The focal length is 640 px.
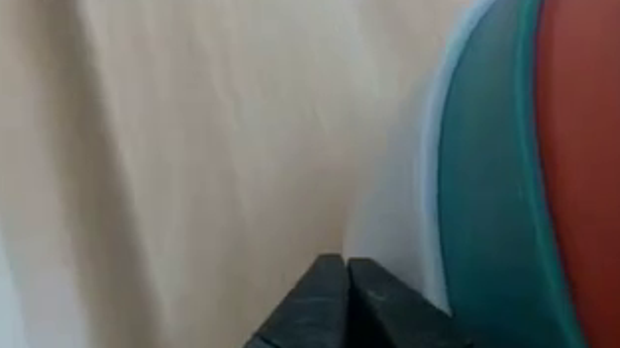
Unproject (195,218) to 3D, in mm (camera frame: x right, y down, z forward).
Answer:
(-29, 11, 163)

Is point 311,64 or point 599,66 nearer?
point 599,66

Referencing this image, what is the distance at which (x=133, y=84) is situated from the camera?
0.551ft

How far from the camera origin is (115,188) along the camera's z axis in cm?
16.0

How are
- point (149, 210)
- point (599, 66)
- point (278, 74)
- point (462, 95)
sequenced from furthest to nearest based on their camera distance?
point (278, 74) → point (149, 210) → point (462, 95) → point (599, 66)

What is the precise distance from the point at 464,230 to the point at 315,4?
0.440 feet

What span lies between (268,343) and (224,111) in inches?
4.45

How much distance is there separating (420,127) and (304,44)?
0.102 metres

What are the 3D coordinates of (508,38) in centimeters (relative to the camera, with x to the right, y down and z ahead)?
(2.9, -2.0, 9.5)

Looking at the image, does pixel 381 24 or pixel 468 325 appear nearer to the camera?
pixel 468 325

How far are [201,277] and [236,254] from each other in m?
0.012

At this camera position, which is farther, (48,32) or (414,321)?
(48,32)

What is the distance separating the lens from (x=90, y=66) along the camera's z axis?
0.546 ft

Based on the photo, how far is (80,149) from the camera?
0.658 feet

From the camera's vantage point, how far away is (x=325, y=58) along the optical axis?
203 millimetres

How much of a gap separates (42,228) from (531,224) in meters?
0.151

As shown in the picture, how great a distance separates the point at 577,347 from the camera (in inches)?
2.97

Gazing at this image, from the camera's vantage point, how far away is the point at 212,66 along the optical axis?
18.2 centimetres

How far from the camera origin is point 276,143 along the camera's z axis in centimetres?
18.3

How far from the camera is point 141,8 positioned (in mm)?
177

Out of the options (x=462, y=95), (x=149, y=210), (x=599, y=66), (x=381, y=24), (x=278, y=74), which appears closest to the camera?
(x=599, y=66)

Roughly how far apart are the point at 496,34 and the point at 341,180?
0.094 m

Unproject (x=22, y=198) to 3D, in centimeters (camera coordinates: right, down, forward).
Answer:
(-8.5, 0.7, 18.7)
